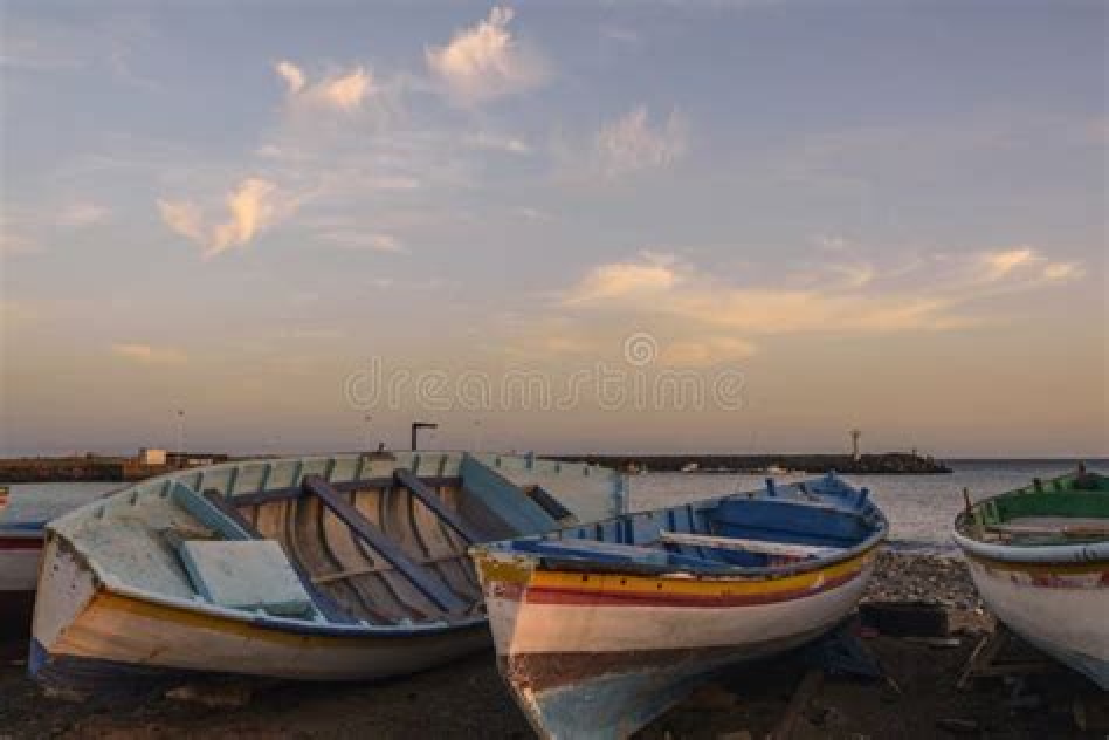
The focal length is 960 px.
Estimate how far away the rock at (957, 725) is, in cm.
882.0
